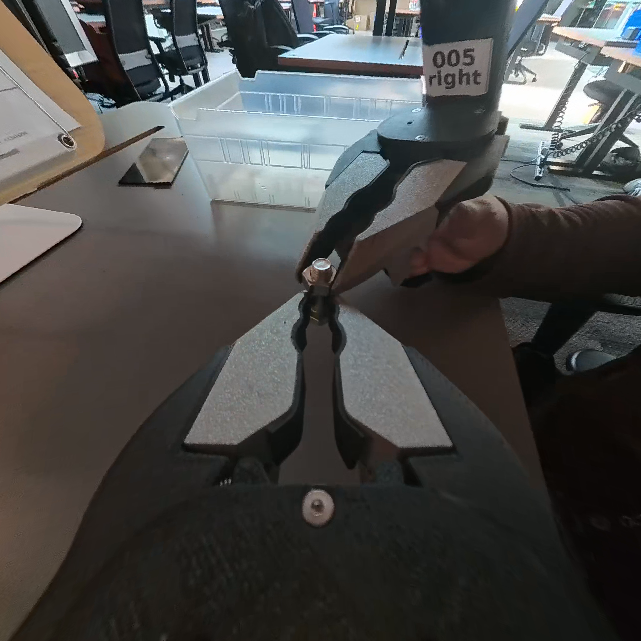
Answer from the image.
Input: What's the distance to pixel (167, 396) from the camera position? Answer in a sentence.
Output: I'd estimate 18.6 centimeters.
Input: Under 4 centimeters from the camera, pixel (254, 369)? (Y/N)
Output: N
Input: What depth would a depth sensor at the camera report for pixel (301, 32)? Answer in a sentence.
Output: It's about 233.2 centimeters away.
